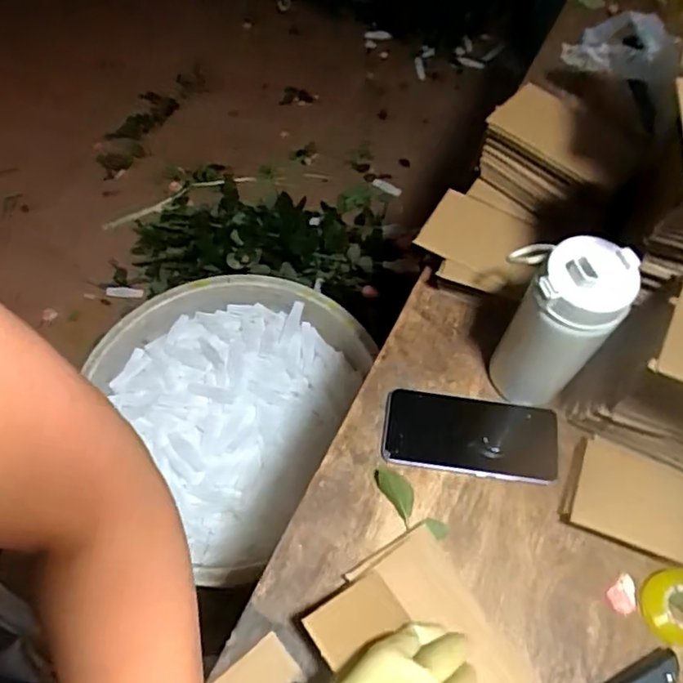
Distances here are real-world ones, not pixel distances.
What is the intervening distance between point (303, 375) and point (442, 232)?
1.817 ft

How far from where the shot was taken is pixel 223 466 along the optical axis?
3.544 ft

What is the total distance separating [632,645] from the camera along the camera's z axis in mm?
514

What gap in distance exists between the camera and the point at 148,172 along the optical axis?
1775 millimetres

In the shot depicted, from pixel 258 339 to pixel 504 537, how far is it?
705 mm

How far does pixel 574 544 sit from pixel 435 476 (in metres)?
0.131

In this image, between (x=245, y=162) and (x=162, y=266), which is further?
(x=245, y=162)

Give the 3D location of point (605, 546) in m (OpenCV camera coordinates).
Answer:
(0.228, 0.177, 0.542)

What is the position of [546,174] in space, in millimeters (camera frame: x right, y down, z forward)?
(195, -159, 599)

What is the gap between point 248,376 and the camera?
1.125 m

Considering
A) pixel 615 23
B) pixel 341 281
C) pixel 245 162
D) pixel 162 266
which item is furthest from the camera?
pixel 245 162

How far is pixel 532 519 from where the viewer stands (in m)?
0.554

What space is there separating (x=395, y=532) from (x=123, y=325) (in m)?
0.751

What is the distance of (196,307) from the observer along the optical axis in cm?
119.8

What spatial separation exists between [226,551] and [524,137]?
77.8 cm

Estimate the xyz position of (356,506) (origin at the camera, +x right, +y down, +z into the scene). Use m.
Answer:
(0.014, 0.147, 0.563)

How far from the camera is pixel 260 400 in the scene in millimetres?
1119

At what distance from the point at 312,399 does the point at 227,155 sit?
95.3 centimetres

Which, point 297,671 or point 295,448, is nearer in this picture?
point 297,671

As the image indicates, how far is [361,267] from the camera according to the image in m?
1.373

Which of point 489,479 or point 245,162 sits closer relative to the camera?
point 489,479

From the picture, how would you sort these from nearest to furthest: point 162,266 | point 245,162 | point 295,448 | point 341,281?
point 295,448, point 341,281, point 162,266, point 245,162

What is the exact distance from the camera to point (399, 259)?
4.421ft
